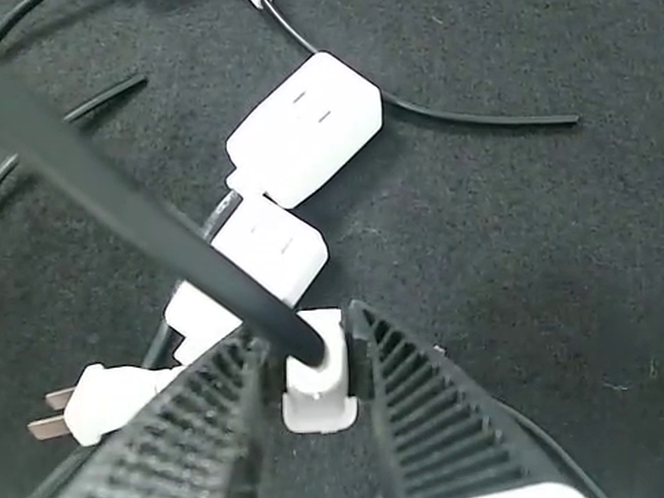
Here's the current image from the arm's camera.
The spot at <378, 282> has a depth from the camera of 200 mm.
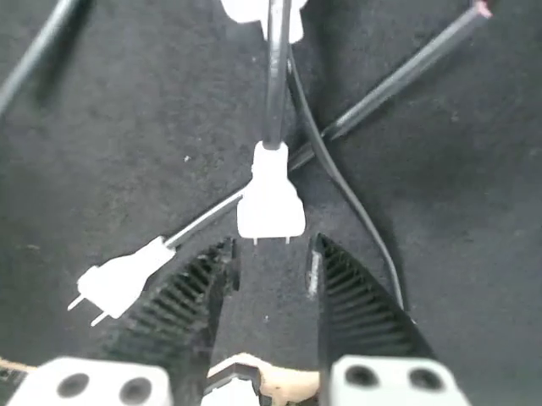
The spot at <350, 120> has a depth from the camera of 126 mm.
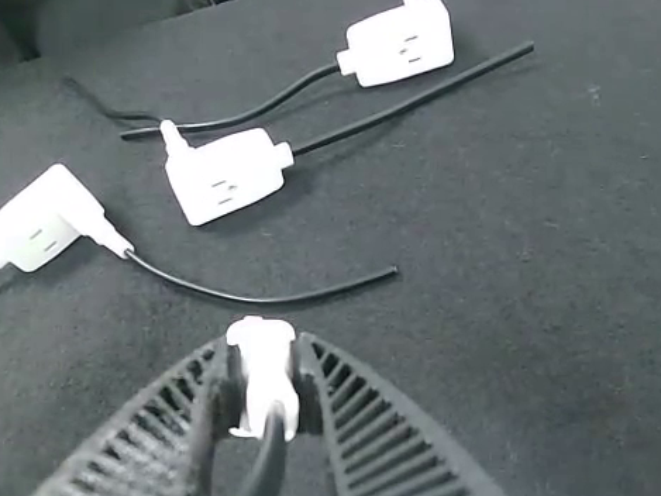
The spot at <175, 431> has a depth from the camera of 104 mm.
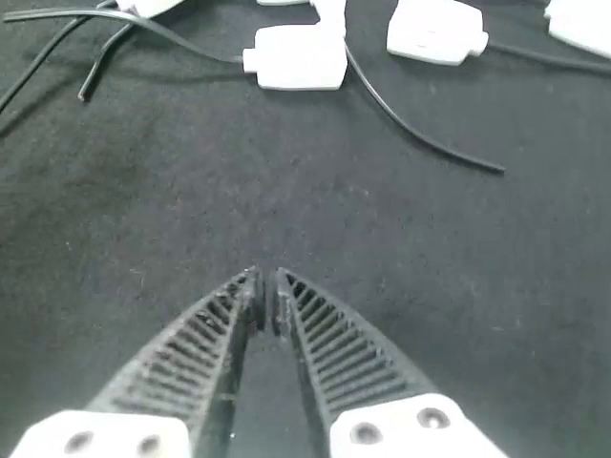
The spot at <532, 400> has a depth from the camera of 199 mm.
